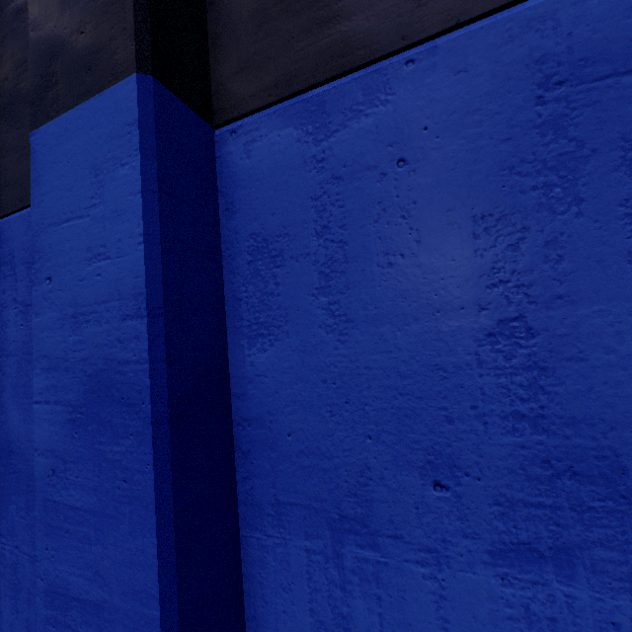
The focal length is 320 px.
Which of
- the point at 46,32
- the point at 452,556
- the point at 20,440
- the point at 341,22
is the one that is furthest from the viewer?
the point at 20,440

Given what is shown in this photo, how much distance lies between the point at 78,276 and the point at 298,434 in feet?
4.68

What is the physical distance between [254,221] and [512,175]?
1.30 meters

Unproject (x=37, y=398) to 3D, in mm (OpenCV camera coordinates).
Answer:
(-1547, 457, 1752)

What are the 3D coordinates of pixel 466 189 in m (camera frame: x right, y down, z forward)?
(0.67, -0.57, 1.42)

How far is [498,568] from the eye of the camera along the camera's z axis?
4.30 feet

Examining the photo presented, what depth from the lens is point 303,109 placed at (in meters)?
1.75

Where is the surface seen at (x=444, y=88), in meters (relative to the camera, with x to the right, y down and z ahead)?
(0.60, -1.06, 1.47)

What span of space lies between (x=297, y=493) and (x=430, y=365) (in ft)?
3.17

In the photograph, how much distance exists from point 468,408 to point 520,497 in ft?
1.28

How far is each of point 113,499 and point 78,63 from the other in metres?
2.28

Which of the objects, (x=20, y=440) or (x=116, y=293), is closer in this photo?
(x=116, y=293)

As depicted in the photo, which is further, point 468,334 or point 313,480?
point 313,480

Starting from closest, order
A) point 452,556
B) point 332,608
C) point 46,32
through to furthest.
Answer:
point 452,556, point 332,608, point 46,32

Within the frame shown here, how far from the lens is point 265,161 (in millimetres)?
1833

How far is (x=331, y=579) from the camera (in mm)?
1580

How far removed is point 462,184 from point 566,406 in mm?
1019

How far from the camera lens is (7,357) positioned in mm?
2787

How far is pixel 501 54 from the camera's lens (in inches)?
54.5

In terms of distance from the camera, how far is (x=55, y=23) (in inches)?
72.1

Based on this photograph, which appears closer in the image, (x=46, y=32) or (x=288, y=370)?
(x=288, y=370)

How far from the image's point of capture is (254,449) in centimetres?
178

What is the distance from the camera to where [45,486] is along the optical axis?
169 centimetres
